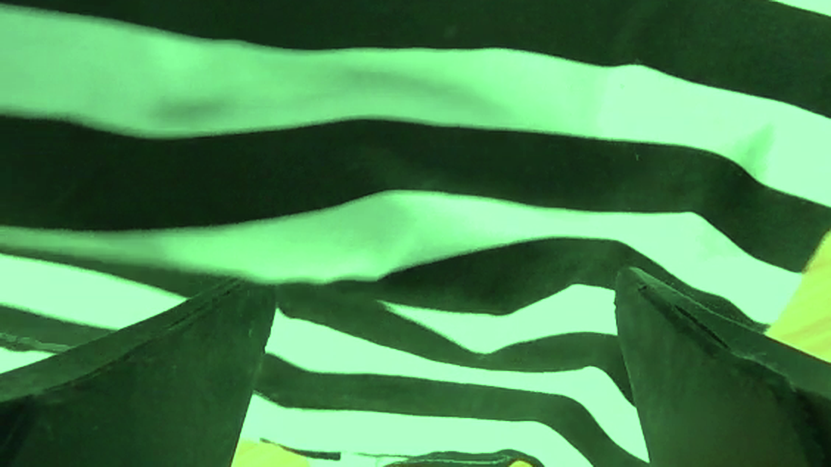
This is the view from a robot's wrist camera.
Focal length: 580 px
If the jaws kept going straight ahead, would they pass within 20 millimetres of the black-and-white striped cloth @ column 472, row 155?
no
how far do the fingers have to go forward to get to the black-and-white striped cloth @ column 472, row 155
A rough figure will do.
~14 millimetres
